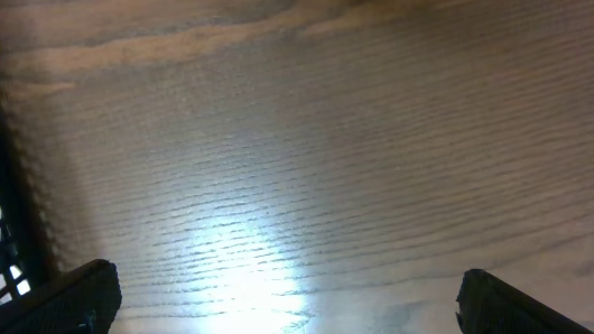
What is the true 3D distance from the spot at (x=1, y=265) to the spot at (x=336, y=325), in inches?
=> approx 8 in
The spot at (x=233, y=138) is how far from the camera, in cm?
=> The depth is 22 cm.
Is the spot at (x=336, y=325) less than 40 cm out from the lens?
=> yes
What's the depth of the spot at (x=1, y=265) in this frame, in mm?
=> Around 206 mm.
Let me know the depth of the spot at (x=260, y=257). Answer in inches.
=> I'd say 9 in.
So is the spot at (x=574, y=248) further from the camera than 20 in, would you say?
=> no
